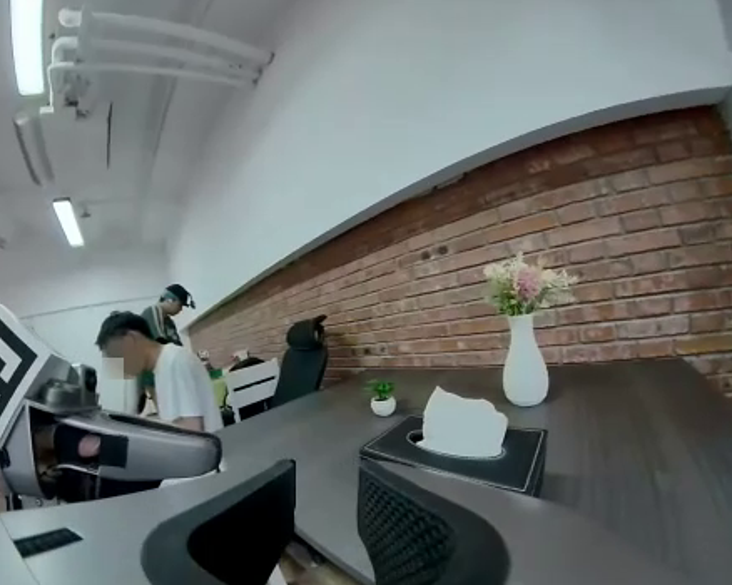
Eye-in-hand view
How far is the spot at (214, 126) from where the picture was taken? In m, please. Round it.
I'd estimate 1.99 metres.

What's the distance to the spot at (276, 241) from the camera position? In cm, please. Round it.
I'd say 142 centimetres.

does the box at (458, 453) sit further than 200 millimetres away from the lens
Yes.

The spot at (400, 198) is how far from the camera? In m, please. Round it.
Around 0.96 metres.

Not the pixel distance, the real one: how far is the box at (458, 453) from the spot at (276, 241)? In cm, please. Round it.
About 142 centimetres.

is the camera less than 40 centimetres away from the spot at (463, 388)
No.

